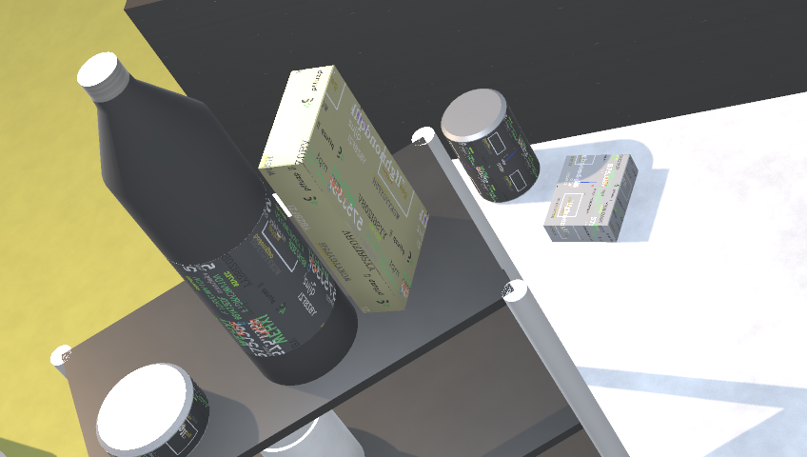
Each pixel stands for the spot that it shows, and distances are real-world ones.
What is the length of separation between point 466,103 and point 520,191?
113mm

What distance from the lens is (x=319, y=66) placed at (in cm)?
195.6

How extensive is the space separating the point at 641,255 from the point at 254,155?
0.581 meters

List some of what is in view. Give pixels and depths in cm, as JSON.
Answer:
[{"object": "box", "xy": [345, 189], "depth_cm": 123.2}]

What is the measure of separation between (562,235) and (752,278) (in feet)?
0.698

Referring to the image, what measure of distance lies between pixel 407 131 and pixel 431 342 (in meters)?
0.780

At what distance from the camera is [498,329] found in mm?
1486

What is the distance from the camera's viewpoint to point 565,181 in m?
1.783

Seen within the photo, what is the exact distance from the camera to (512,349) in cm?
146.5

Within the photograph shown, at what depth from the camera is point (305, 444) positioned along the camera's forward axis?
1387 mm

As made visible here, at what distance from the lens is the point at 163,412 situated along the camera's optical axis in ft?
4.227

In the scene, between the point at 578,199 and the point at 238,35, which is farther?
the point at 238,35

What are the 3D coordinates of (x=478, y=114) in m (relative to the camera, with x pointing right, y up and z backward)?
(0.078, 0.119, -1.780)

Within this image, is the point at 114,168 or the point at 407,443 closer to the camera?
the point at 114,168

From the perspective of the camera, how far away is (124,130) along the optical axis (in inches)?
44.21

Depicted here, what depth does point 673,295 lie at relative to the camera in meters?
1.668

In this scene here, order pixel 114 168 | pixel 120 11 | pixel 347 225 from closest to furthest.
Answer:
pixel 114 168 → pixel 347 225 → pixel 120 11

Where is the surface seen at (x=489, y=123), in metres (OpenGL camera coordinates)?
(0.089, 0.109, -1.765)
